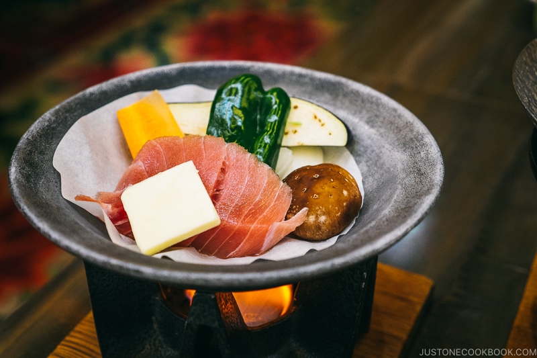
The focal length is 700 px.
* **the white parchment paper at column 112, row 157 vs the white butter cube at column 168, row 208 depth delta:** 2.1 inches.
* **depth to the spot at column 308, row 116:** 13.8 inches.
* **farther one between the spot at column 133, row 96 and the raw tuna slice at column 227, row 190:** The spot at column 133, row 96.
* **the green bell pepper at column 250, row 116 observed depth:** 13.7 inches.
* **the spot at column 531, row 67 depth value:** 12.7 inches.
* **lens-to-spot at column 142, row 242 distance:** 10.8 inches.
